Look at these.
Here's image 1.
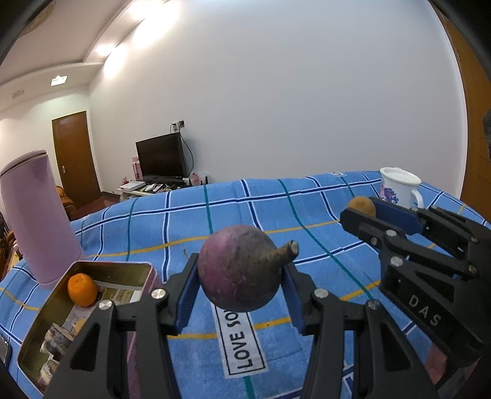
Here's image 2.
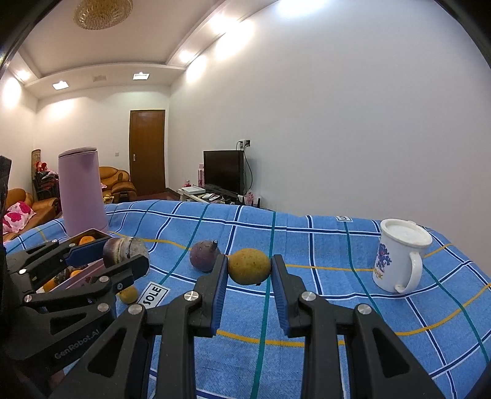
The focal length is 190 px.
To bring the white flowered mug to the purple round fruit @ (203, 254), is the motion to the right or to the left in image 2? left
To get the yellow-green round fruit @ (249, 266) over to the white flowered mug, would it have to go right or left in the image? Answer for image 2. right
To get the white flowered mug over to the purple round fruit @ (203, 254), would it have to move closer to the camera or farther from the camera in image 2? farther
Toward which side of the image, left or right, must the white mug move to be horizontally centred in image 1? left
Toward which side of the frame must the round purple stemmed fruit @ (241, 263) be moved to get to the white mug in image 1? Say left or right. right
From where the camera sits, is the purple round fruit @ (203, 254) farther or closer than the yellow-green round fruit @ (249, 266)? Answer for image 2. farther
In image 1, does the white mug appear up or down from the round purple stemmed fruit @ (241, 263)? up
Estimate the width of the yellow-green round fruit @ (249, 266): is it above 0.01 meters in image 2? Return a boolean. True
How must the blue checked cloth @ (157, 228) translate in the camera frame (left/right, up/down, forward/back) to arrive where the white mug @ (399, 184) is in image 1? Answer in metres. right by 0.437 / up by 0.077 / back by 0.055
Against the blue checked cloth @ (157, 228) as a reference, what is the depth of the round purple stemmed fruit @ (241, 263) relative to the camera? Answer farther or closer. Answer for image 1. closer
